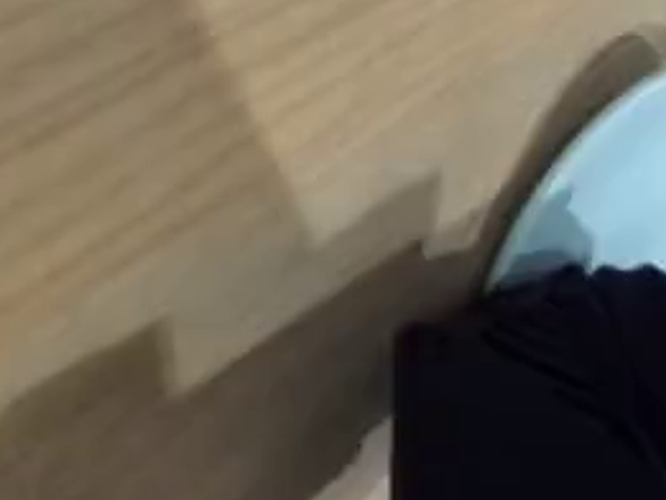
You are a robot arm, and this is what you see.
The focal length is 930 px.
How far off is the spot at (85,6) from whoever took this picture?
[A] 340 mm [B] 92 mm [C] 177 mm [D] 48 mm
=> B
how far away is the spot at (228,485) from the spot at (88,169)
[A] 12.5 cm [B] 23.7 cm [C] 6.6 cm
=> C
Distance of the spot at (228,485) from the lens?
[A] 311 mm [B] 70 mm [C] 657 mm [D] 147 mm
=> D
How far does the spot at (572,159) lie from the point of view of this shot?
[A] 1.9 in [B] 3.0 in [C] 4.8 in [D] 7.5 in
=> D
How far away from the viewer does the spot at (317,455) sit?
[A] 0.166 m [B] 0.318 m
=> A
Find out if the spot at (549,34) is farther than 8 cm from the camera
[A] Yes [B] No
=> A
